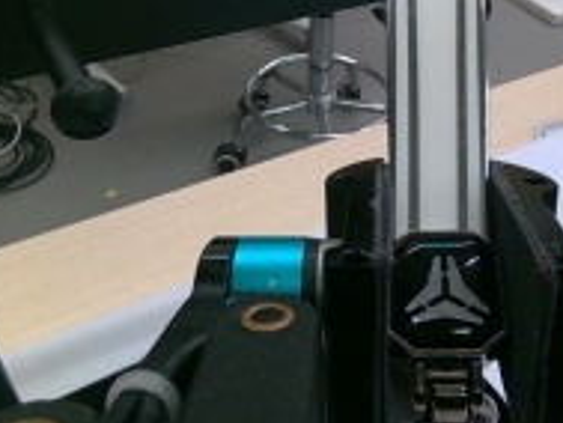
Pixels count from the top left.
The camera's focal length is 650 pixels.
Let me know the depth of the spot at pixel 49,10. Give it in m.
Around 0.114 meters.

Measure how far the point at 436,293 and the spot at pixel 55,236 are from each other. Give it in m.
Roughly 0.311 meters in a straight line.

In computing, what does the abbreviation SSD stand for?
Solid-state drive

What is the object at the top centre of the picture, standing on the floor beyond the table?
It is the lower part of a wheeled swivel chair or stool with a round metal foot ring.

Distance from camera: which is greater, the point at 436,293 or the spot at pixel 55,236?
The spot at pixel 55,236 is further.

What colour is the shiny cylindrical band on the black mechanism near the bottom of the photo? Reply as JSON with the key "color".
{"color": "turquoise blue"}

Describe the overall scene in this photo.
The view looks past black mechanical parts in the foreground toward a light wood surface and a grey floor. Beyond the wood surface are the base of a wheeled seat and some coiled dark cables, suggesting a workspace or lab.

